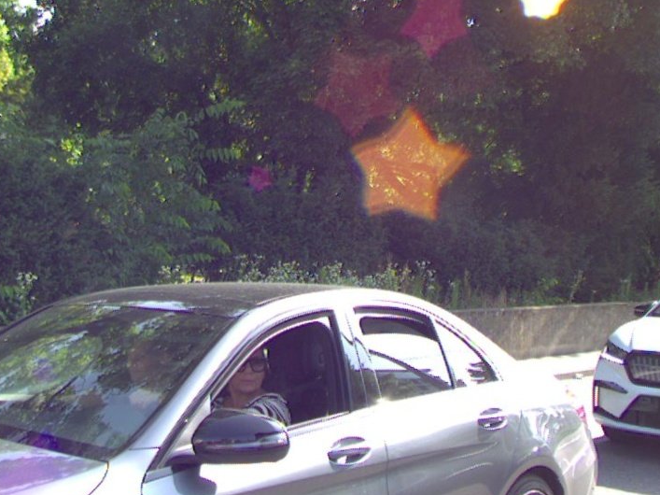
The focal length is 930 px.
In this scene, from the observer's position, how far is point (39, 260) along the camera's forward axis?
9.07 metres

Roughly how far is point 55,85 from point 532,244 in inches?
482

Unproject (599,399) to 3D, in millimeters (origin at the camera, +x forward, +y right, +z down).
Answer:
(8468, 2219, 1244)

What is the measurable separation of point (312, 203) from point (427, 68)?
258cm

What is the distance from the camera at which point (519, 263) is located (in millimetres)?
17100

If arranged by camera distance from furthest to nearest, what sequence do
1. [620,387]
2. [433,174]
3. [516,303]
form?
[433,174] → [516,303] → [620,387]

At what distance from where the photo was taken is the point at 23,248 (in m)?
8.95

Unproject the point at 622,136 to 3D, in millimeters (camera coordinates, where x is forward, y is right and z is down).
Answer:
(21835, 6145, -2308)

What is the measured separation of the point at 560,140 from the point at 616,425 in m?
13.6

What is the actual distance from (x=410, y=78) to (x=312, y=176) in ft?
7.30

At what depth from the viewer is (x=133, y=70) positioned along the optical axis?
58.2 ft

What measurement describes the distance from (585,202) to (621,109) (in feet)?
7.23

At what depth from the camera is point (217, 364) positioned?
15.9 ft

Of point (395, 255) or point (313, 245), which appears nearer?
point (313, 245)

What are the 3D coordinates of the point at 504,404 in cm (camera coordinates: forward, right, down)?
(1055, 181, 164)

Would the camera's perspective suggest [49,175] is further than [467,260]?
No

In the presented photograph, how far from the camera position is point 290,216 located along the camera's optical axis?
1309 cm

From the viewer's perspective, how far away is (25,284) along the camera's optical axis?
28.5 feet

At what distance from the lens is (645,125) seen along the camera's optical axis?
2277cm

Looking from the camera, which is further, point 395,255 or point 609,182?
point 609,182

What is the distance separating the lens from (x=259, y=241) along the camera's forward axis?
41.5 ft

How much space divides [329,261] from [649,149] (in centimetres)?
1410

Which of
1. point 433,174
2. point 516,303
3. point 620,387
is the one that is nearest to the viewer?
point 620,387
